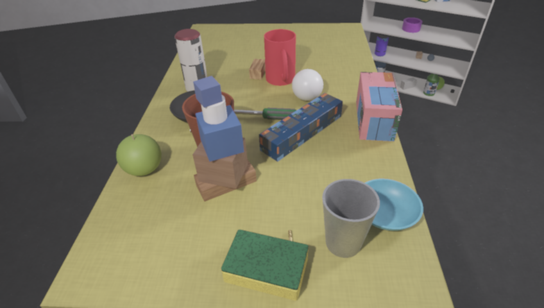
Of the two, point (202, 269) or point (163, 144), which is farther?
point (163, 144)

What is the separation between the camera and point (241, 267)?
0.460 metres

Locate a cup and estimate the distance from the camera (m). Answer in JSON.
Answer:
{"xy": [349, 206], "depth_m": 0.510}

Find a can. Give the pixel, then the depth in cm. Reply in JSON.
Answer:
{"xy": [190, 56], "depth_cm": 76.7}

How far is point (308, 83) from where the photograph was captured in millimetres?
750

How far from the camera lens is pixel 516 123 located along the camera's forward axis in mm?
1956

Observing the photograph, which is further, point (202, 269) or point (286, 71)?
point (286, 71)

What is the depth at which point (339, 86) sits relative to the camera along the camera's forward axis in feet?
2.755

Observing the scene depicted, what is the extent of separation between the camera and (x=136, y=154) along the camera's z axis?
1.944 ft

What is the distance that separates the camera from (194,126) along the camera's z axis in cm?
59.7

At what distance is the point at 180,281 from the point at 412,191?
0.363m

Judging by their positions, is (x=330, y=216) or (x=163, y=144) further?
(x=163, y=144)

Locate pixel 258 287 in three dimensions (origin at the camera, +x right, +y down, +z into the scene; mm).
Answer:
(-17, 169, 462)

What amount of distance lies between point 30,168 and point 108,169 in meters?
0.392

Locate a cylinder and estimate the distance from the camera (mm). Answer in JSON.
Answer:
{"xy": [215, 113], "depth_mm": 503}

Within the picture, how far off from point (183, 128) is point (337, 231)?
407 mm

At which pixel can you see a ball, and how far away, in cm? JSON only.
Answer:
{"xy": [307, 85], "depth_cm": 75.1}

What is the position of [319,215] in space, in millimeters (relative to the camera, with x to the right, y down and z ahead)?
(72, 95, 560)

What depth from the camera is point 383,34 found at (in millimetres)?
2130

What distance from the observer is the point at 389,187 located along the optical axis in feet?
1.903

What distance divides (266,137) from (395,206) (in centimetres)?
24.2
